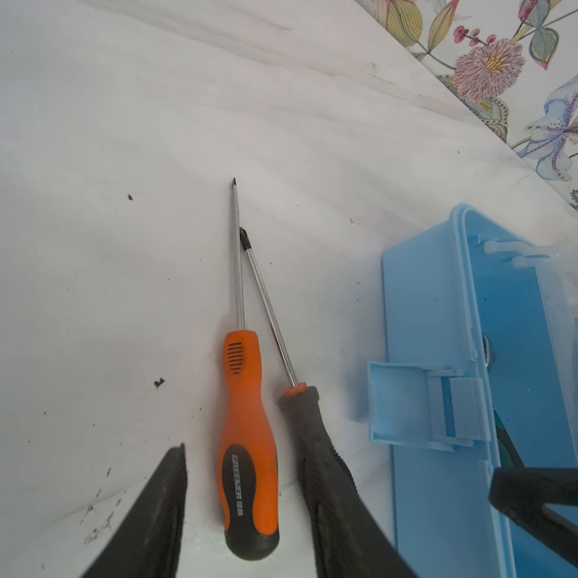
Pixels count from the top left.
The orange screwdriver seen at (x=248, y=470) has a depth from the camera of 155 millimeters.
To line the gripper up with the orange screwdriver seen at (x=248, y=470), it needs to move 1 millimeter to the right.
